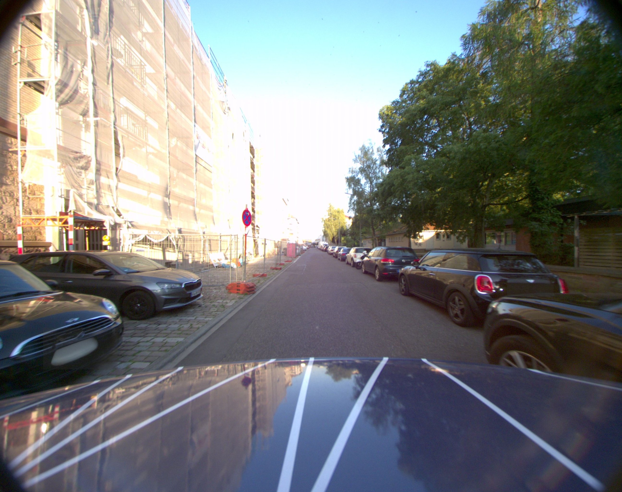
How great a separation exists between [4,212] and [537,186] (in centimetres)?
1554

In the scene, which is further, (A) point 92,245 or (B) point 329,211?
(B) point 329,211

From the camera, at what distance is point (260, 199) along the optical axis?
28.5 meters

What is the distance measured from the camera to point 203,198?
58.9 ft

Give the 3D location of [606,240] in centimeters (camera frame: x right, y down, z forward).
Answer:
(973, -26, 722)

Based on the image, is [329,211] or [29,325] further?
[329,211]

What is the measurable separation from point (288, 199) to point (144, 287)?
7289cm

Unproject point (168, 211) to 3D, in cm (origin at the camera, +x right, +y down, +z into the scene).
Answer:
(-741, -190, 1128)

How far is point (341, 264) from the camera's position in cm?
1805

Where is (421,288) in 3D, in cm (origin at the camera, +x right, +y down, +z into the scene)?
(265, 96, 531)

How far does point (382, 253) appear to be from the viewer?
918 centimetres

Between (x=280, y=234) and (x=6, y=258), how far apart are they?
137 feet

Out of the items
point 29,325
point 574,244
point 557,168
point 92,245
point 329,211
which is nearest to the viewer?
point 29,325

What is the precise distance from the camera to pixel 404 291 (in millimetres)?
6378

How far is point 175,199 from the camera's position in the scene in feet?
38.9

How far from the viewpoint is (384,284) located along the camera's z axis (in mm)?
9018

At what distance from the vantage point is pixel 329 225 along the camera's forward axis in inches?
2992

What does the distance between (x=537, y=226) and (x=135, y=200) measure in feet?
65.0

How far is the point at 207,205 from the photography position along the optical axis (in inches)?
721

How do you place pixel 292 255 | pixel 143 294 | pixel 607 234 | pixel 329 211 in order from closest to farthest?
pixel 143 294 < pixel 607 234 < pixel 292 255 < pixel 329 211

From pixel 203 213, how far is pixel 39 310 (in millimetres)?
16139

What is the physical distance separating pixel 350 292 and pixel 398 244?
33927 mm

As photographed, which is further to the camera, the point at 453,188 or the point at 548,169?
the point at 453,188
